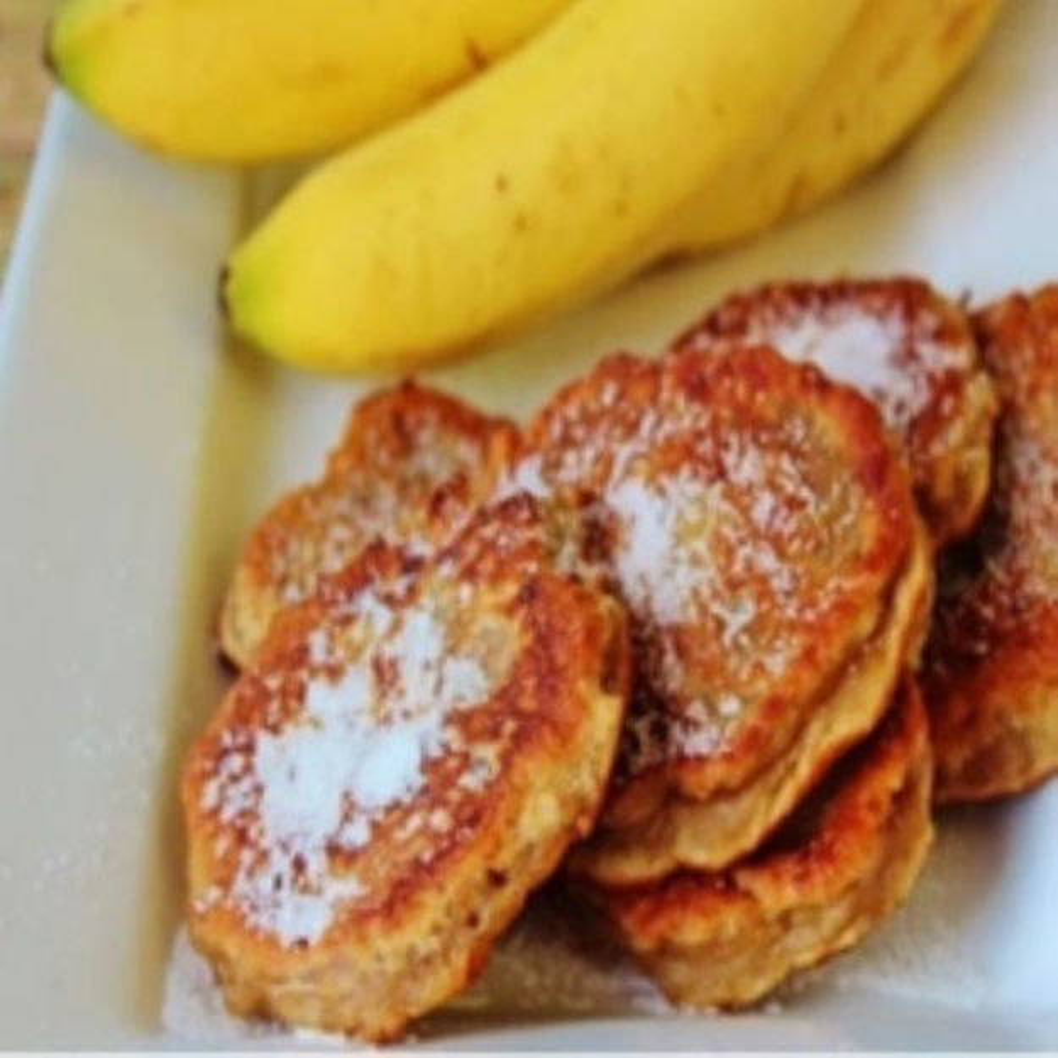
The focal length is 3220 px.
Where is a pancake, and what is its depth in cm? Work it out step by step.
Location: (402, 771)
Edges: (239, 1009), (574, 517)
Size in the image = sqrt((574 - 239)^2 + (1009 - 517)^2) = 595 px
Physical size ≈ 7.2 cm
Depth = focal length * physical size / size in the image = 3220 * 7.2 / 595 = 39.0 cm
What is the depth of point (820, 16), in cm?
44.4
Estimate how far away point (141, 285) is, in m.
0.477
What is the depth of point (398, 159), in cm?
45.6
